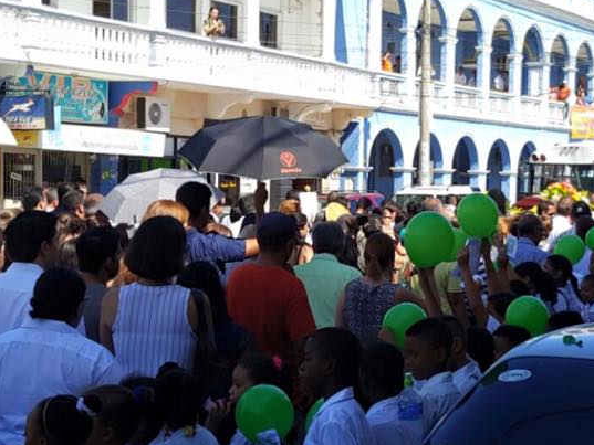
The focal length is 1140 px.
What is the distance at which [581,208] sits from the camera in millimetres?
13254

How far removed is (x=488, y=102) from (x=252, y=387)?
33071mm

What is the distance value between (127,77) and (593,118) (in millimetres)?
21672

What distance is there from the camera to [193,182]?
292 inches

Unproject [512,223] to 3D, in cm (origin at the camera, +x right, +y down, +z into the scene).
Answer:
(215, 1, 1135)

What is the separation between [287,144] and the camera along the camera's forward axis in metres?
10.3

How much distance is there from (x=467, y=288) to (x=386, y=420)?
2.79 m

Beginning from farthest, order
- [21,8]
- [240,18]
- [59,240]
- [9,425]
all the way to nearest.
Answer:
[240,18], [21,8], [59,240], [9,425]

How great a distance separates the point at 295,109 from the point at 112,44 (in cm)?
727

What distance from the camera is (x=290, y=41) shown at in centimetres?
2821

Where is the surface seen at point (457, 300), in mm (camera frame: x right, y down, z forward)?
(1136, 556, 8059)

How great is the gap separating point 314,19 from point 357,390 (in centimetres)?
2447

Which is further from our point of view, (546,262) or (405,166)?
(405,166)

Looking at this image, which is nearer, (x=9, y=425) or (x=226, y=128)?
(x=9, y=425)

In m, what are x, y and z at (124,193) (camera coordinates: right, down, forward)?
(-1.73, -0.29, 11.52)

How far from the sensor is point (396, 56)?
110 feet

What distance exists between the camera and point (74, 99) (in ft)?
68.9

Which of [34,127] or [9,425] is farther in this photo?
[34,127]

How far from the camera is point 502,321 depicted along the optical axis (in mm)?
7502

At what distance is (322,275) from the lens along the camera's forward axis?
23.6ft

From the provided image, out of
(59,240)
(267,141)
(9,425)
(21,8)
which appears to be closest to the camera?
(9,425)

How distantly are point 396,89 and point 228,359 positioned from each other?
1073 inches

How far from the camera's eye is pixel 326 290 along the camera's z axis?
7181 mm
